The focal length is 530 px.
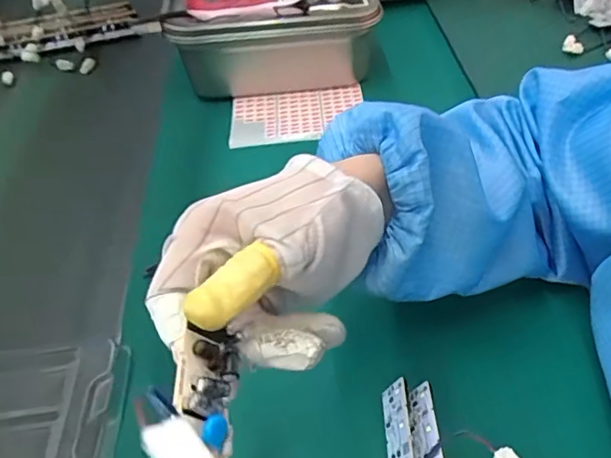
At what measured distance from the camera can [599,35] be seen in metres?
0.651

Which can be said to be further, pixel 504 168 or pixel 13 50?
pixel 13 50

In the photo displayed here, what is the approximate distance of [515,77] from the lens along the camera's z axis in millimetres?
684

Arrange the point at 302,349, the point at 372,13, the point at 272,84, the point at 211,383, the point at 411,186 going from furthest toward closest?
1. the point at 272,84
2. the point at 372,13
3. the point at 411,186
4. the point at 302,349
5. the point at 211,383

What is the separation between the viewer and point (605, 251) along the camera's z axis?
30.7 centimetres

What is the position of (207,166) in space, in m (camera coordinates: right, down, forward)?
(-0.099, -0.063, 0.583)

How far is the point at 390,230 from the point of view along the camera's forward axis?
29.6 cm

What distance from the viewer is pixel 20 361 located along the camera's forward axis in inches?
15.58

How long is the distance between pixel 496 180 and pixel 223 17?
388mm

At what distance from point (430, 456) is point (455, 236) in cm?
13.1

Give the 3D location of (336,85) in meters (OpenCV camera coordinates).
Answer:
(0.042, -0.177, 0.683)

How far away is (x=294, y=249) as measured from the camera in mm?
224

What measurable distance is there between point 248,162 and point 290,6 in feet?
0.574

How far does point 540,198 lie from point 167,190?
36.7 cm

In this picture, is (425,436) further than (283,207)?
Yes

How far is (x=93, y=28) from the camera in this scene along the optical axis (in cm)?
83.8

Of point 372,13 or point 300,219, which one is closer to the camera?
point 300,219

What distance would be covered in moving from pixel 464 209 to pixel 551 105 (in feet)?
0.362

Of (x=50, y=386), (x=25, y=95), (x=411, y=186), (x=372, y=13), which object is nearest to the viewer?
(x=411, y=186)

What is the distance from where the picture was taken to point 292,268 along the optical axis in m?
0.224

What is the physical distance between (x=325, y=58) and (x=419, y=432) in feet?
1.524

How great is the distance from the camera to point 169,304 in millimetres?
226

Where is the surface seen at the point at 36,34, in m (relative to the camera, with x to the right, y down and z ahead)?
(-0.367, -0.265, 0.820)
